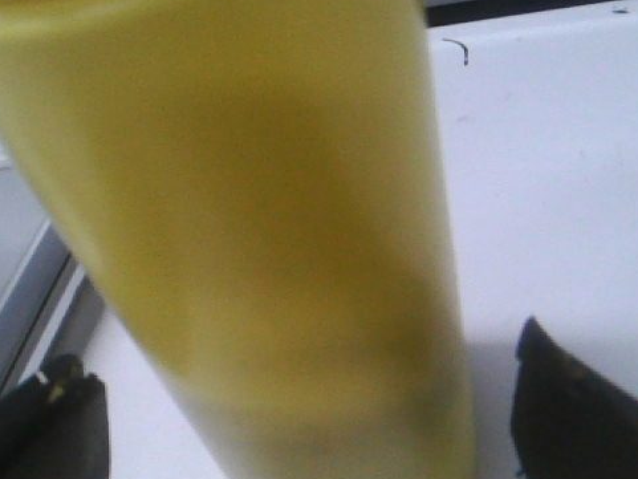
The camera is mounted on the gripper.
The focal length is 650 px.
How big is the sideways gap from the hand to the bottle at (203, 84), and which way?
Close to 12 millimetres to the left.
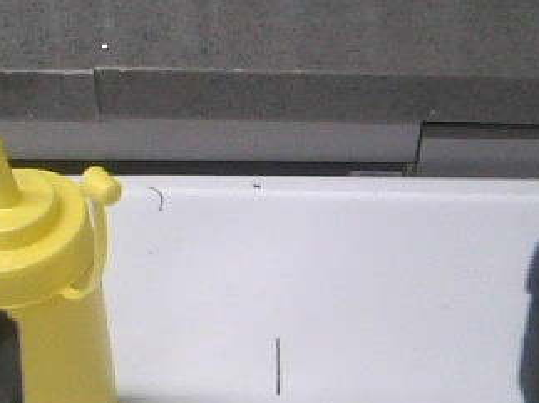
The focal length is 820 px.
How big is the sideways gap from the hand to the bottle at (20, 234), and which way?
Close to 89 millimetres to the left.
